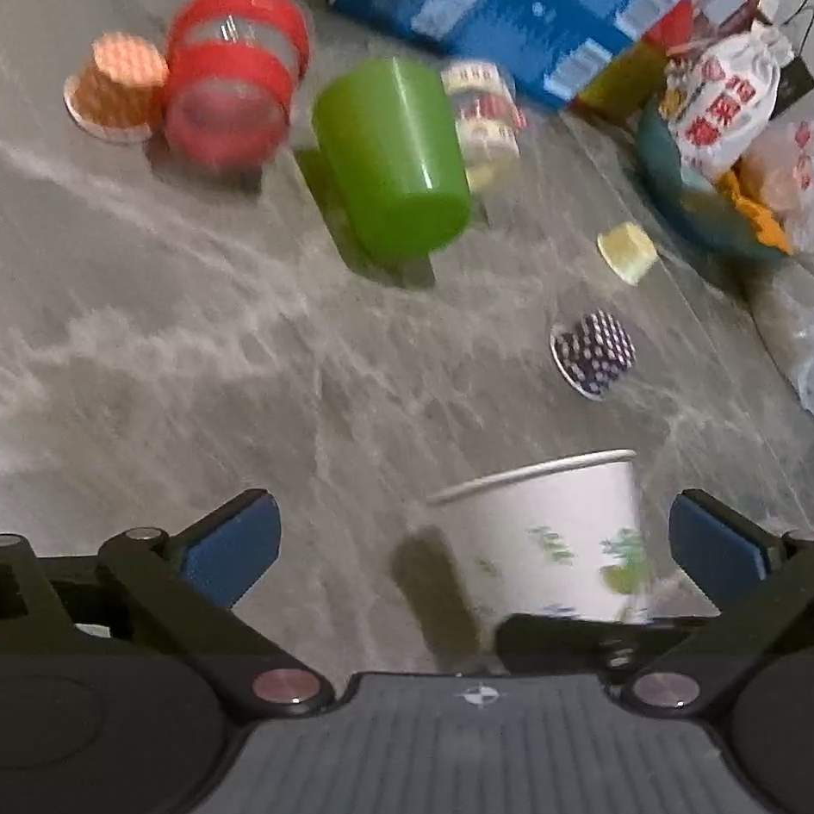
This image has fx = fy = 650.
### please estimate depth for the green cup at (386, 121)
About 273 mm

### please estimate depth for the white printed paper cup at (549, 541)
About 172 mm

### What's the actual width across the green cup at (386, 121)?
About 60 mm

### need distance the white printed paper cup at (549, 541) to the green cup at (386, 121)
About 195 mm

